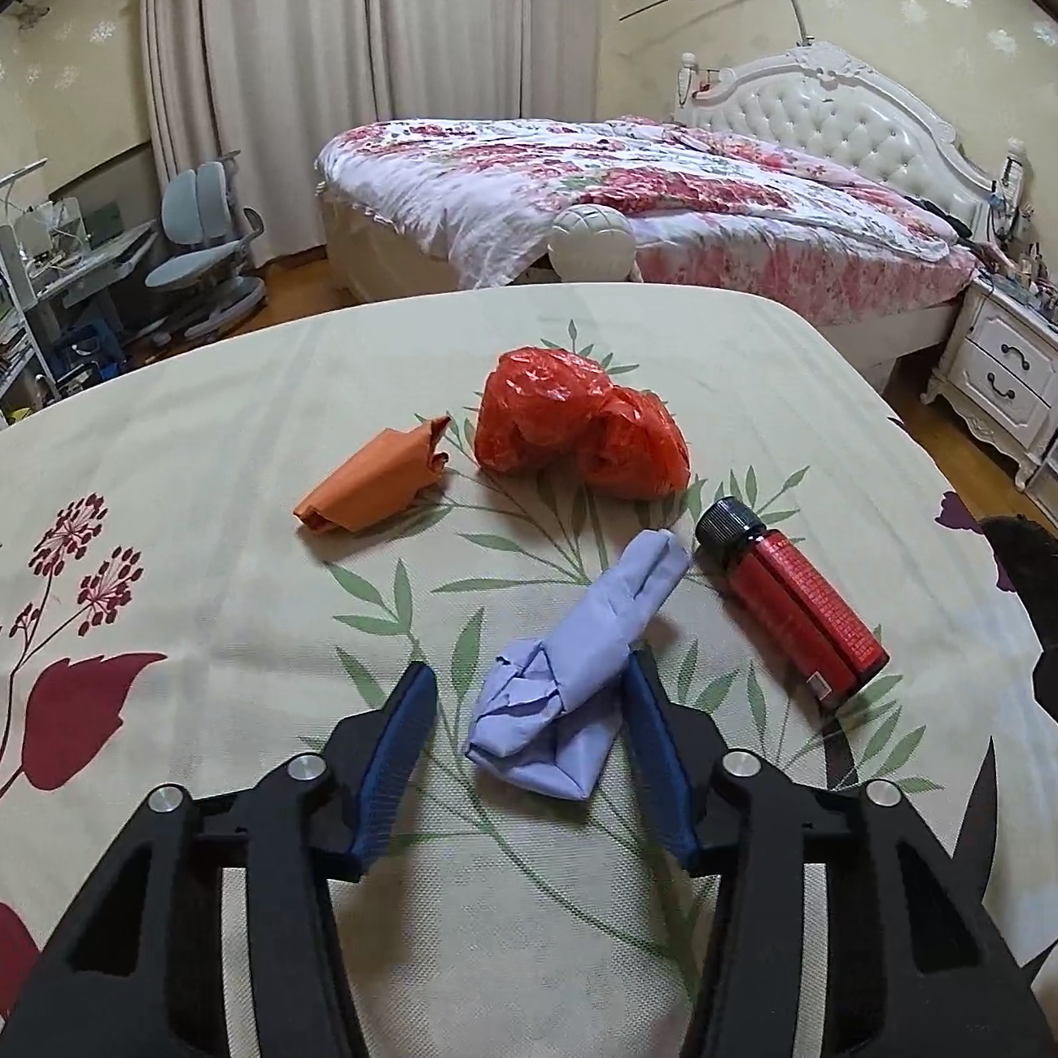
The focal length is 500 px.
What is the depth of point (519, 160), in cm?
64.2
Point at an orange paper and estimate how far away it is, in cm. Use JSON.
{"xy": [374, 481], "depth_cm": 15.8}
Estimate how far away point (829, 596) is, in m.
0.123
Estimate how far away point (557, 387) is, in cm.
14.8
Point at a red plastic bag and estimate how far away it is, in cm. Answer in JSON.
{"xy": [578, 424], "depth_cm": 15.0}
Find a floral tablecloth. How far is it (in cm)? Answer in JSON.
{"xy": [195, 456], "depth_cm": 20.3}
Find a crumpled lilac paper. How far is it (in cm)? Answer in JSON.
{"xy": [578, 676], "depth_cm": 11.0}
